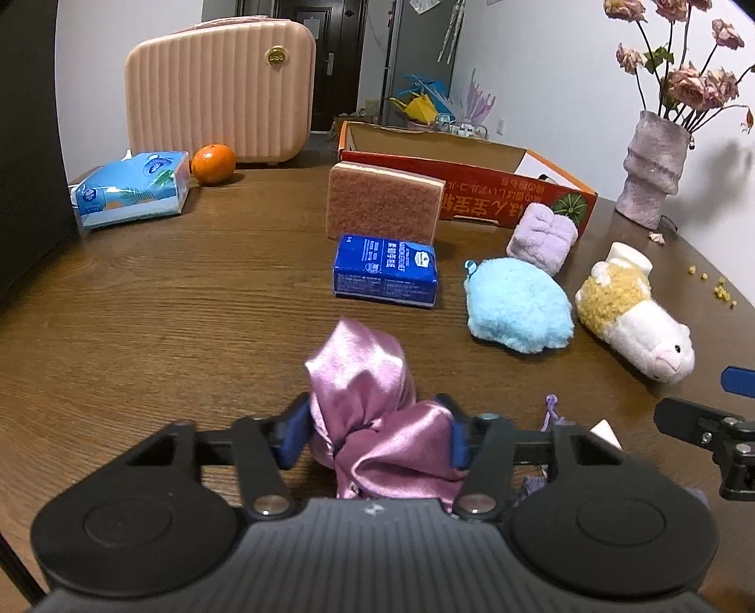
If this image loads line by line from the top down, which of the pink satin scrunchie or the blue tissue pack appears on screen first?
the blue tissue pack
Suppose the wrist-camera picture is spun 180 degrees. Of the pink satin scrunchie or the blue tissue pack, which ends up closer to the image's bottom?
the blue tissue pack
